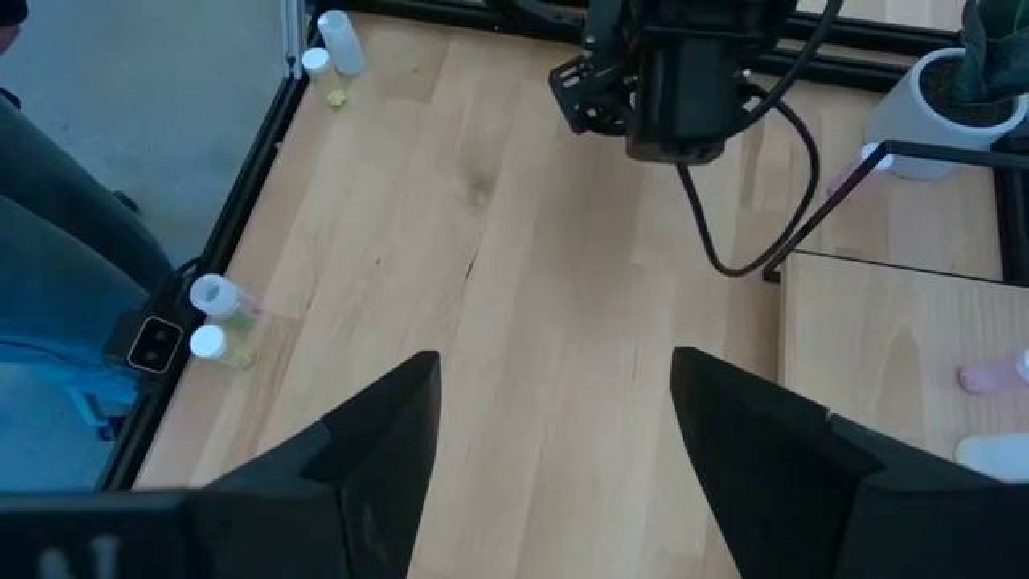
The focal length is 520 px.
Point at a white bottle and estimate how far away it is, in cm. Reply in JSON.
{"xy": [219, 298], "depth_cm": 43.7}
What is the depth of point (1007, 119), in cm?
44.0
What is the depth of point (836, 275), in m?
0.43
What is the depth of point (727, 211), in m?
0.51
